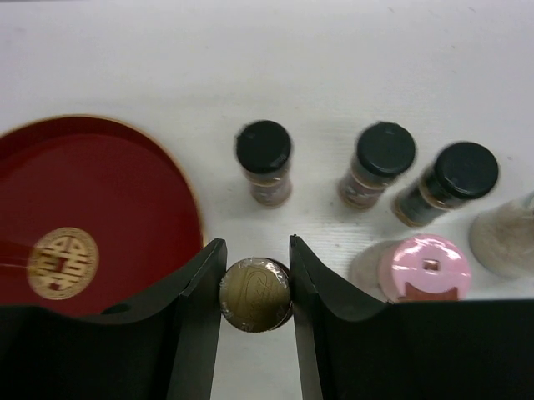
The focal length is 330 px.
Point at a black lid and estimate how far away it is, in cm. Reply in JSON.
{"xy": [264, 142], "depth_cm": 23.0}
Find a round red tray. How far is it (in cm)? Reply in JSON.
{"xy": [101, 217], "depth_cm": 33.2}
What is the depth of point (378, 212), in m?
0.32
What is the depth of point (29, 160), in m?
0.36
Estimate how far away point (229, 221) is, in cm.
32.4
